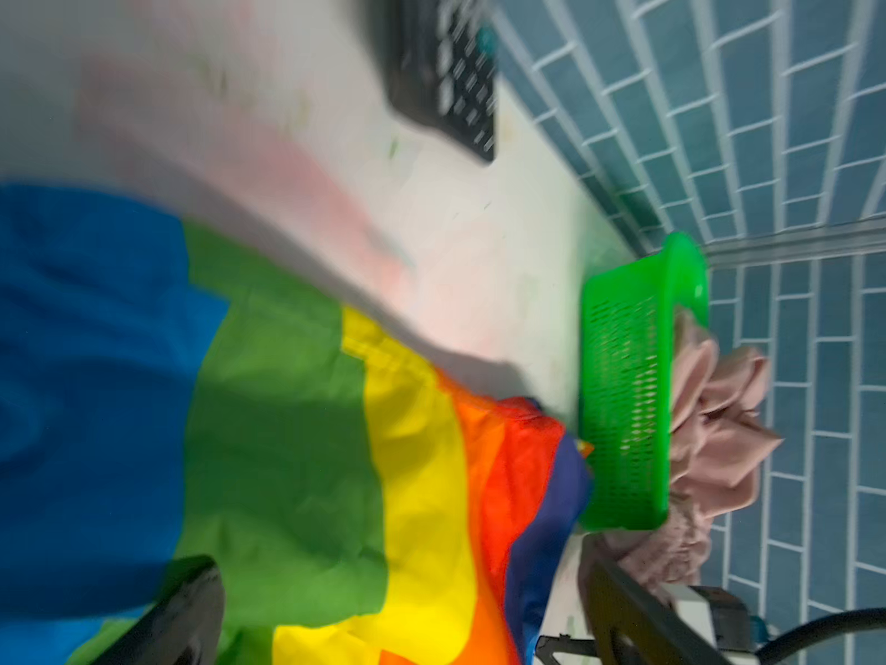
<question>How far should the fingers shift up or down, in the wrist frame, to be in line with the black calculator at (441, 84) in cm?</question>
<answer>Approximately 12.8 centimetres up.</answer>
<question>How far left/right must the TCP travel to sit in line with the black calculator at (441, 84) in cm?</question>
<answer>Just about 2.7 centimetres right.</answer>
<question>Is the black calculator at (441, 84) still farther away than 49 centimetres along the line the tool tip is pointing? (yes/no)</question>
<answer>No</answer>
